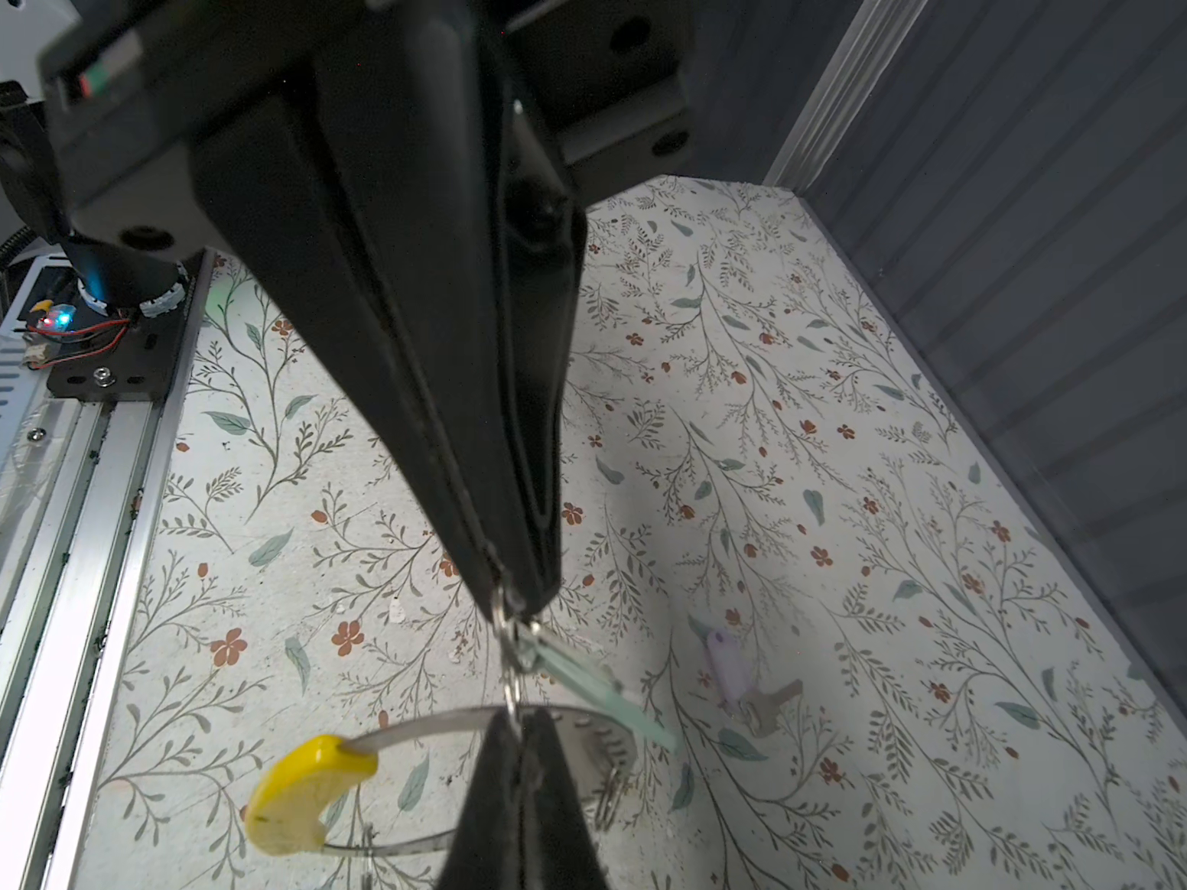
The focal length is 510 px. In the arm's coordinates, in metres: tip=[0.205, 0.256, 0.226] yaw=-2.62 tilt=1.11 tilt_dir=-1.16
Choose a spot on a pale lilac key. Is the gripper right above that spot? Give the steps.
Pale lilac key: pixel (732, 674)
Spot straight below the gripper: (428, 811)
Error right in the picture ≈ 0.187 m
Error up in the picture ≈ 0.068 m
Picture right, in the arm's axes = (cos(yaw), sin(yaw)) = (cos(-2.62), sin(-2.62)) = (-0.867, -0.498)
Picture up, in the arm's axes = (-sin(yaw), cos(yaw)) = (0.498, -0.867)
Move = error right * picture right + error up * picture up = 0.187 * (-0.867, -0.498) + 0.068 * (0.498, -0.867) = (-0.128, -0.152) m
Target = tip + move = (0.205, 0.256) + (-0.128, -0.152) = (0.077, 0.104) m
Distance to move = sqrt((-0.128)^2 + (-0.152)^2) = 0.199 m
Lined up (within 0.02 m)? 0.199 >= 0.02, so no
